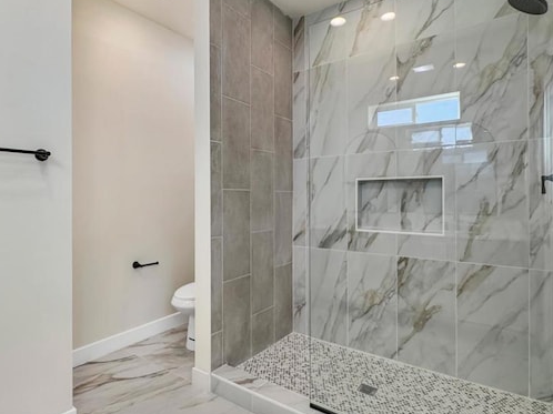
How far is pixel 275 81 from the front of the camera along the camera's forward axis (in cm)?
262

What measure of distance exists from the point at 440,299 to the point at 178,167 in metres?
2.27

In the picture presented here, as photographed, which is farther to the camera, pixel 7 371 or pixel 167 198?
pixel 167 198

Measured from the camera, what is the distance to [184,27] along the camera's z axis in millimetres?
2856

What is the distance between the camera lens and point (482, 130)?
6.65ft

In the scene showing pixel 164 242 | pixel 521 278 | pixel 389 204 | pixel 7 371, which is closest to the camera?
pixel 7 371

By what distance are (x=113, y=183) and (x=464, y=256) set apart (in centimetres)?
241

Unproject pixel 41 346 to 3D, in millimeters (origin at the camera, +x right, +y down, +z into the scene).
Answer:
(-1081, 642, 1531)

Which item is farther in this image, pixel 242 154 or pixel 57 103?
pixel 242 154

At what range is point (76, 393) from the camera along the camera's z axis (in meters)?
1.96

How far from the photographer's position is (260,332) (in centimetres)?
250

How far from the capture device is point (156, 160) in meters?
2.83

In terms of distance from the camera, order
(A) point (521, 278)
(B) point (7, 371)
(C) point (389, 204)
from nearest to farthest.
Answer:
(B) point (7, 371) → (A) point (521, 278) → (C) point (389, 204)

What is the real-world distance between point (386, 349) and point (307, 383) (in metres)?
0.60

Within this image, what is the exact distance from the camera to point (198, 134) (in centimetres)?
207

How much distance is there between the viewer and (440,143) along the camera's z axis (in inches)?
84.1

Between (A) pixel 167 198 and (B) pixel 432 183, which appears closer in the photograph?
(B) pixel 432 183

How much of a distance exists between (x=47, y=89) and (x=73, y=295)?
4.64 feet

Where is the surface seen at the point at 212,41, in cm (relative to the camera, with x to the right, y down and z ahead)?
(-39, -100, 203)

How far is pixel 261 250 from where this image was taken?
250 cm

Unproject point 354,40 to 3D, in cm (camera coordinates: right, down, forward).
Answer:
(54, -116, 241)

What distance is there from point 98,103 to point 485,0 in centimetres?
252

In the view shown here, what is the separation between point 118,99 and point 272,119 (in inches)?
46.2
